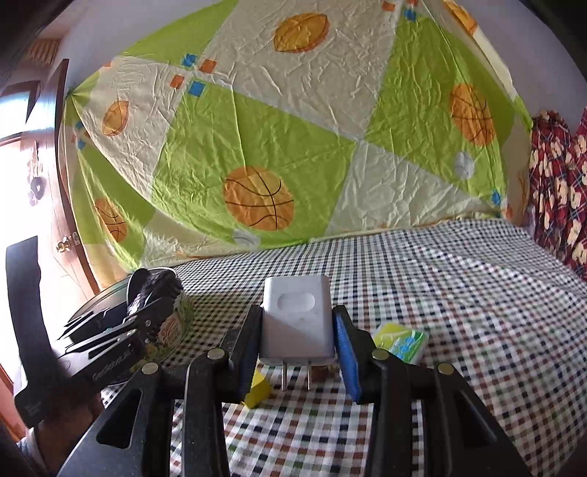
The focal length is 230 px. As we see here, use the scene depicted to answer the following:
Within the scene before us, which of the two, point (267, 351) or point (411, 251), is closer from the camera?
point (267, 351)

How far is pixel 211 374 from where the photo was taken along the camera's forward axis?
0.065 metres

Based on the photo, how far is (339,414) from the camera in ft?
0.473

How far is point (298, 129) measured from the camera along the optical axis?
16.14 inches

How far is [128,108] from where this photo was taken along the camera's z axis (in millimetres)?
399

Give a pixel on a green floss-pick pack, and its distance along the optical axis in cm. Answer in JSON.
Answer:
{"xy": [401, 341], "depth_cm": 17.1}

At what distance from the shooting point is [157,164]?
0.461 metres

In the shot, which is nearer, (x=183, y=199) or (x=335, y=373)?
(x=335, y=373)

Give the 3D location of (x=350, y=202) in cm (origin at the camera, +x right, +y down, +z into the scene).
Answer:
(11.6, -10.7, 46.1)

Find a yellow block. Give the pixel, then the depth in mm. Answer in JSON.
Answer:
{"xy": [258, 390], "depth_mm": 166}

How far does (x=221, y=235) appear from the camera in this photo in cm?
54.2

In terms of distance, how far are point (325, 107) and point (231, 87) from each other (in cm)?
21.3

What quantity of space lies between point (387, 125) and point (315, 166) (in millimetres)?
178

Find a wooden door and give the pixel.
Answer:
(48, 205)

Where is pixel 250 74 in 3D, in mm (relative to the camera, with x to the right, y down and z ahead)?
(-99, -385, 367)

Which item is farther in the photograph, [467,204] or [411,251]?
[467,204]

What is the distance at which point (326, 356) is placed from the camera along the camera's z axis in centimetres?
9.5

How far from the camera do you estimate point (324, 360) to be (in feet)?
0.319

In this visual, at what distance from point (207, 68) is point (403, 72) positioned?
0.439 meters

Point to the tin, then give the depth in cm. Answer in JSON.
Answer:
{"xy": [172, 323], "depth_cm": 26.1}

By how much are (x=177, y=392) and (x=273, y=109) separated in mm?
483

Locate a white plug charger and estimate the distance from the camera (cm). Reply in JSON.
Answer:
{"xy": [296, 312], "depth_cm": 11.0}
